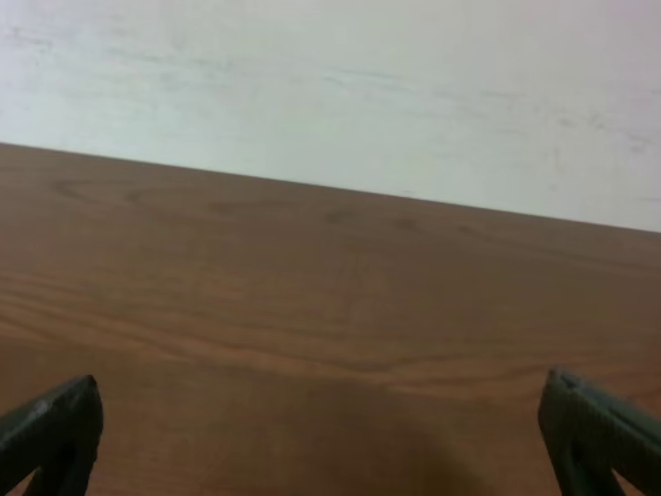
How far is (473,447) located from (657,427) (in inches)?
9.70

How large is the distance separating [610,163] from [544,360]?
33.7 cm

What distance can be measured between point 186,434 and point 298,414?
7.1cm

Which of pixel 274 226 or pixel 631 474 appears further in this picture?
pixel 274 226

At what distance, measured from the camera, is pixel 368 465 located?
269 millimetres

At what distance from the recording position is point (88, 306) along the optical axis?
13.76 inches

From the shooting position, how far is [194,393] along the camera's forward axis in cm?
29.5

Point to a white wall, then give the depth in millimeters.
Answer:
(335, 83), 530 millimeters

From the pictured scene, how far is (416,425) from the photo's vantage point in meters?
0.299

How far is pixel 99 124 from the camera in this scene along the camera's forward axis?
570 mm

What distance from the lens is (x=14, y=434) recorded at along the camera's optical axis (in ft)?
0.223

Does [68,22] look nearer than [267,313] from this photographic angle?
No

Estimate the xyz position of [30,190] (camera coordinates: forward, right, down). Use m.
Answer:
(0.491, -0.339, -0.065)

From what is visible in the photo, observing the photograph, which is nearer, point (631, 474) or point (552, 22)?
point (631, 474)

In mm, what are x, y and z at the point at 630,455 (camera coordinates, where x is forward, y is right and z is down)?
(71, 47, 32)

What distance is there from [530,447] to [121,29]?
58.4 centimetres

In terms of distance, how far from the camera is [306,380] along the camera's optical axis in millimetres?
318

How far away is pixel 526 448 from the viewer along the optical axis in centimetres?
29.6
